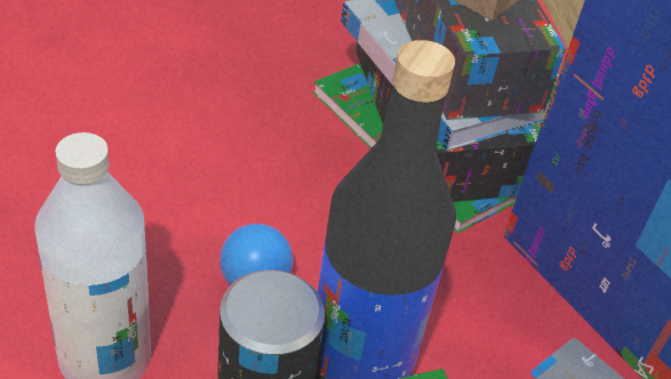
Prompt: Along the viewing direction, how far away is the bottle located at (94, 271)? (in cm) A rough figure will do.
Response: The bottle located at (94, 271) sits about 61 cm away.

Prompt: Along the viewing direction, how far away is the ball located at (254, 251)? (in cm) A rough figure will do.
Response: The ball located at (254, 251) sits about 74 cm away.

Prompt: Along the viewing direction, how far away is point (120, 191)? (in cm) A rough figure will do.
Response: Point (120, 191) sits about 61 cm away.

